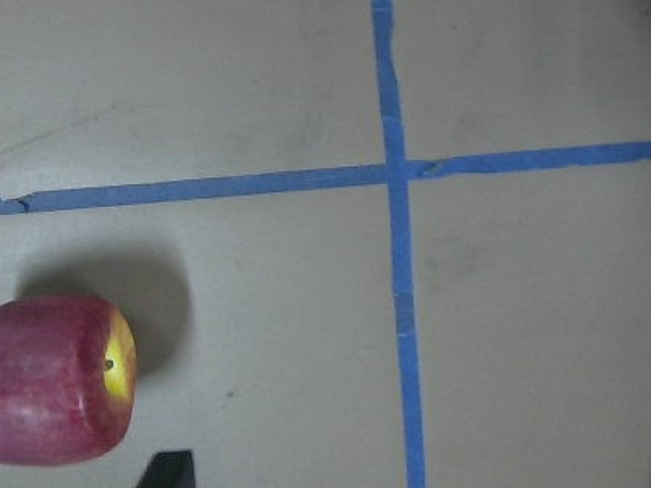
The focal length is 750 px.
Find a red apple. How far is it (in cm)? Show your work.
Location: (42, 370)
Edges: (41, 296), (41, 464)
Apparent size = 464 - 296 = 168 px
True size ~ 7.2 cm
Distance from the camera = focal length * true size / apparent size = 750 * 7.2 / 168 = 32.1 cm
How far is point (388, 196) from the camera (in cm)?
36.5
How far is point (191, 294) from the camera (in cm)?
37.2
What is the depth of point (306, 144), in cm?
35.7
